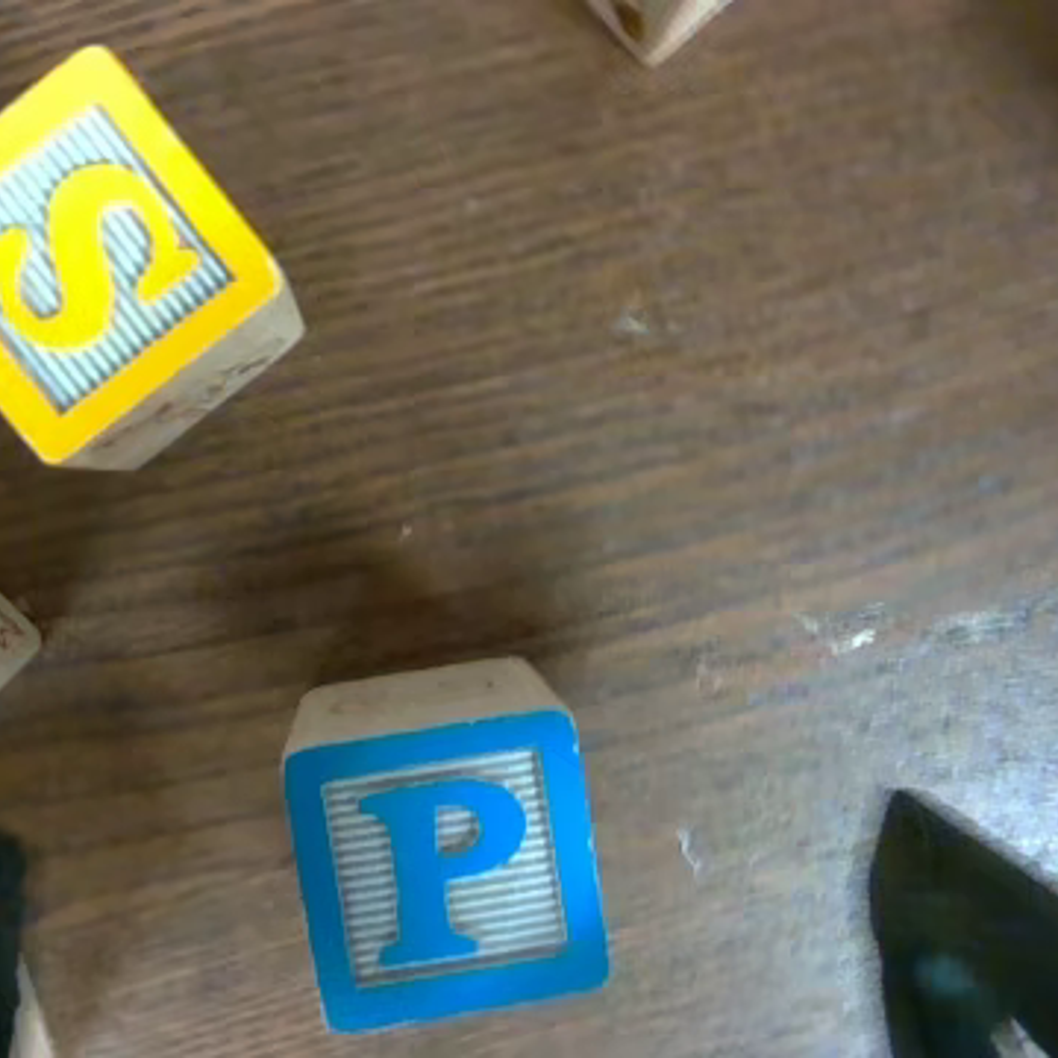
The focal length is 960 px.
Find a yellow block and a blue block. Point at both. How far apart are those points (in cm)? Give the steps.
Yellow block: at (72, 251), depth ≈ 9.5 cm
Blue block: at (445, 809), depth ≈ 9.7 cm
Difference across the image ≈ 6.8 cm
Depth difference = 9.7 - 9.5 = 0.2 cm
Total distance = √(difference across the image² + depth difference²) = √(6.8² + 0.2²) = 6.8 cm
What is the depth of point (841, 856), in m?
0.13
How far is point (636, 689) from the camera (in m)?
0.13
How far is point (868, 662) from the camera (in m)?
0.13
